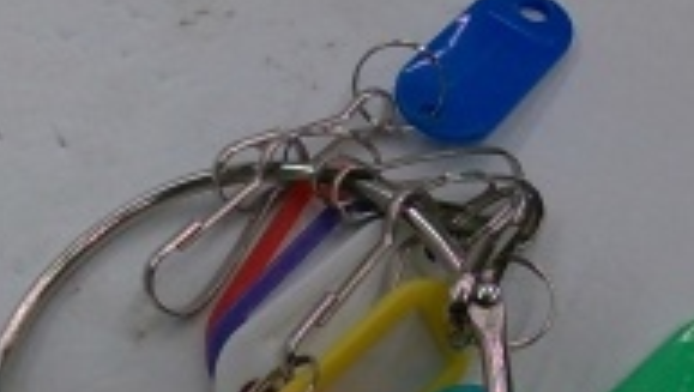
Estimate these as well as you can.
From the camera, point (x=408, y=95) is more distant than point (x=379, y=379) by three centimetres.
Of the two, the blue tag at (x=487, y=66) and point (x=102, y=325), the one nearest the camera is point (x=102, y=325).
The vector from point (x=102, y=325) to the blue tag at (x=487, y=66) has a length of nine centimetres.
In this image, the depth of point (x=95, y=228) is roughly fourteen centimetres.
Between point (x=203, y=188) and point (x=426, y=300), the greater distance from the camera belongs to point (x=203, y=188).
